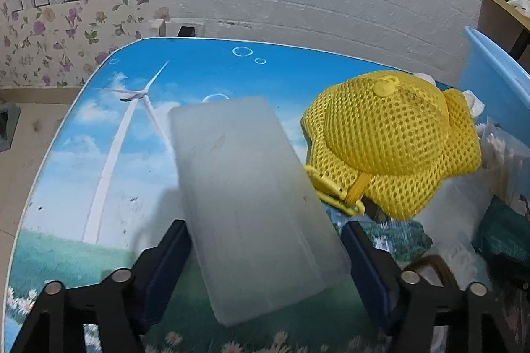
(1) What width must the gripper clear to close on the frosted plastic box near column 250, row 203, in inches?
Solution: For the frosted plastic box near column 250, row 203, the width is 2.3 inches.
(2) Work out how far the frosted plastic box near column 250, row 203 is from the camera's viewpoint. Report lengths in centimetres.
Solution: The estimated depth of the frosted plastic box near column 250, row 203 from the camera is 10.9 centimetres.
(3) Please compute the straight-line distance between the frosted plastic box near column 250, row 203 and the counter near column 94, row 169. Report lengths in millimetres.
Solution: As the crow flies, the frosted plastic box near column 250, row 203 to the counter near column 94, row 169 is 106 millimetres.
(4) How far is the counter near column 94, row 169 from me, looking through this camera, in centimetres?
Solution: From the lens, the counter near column 94, row 169 is about 13.7 centimetres away.
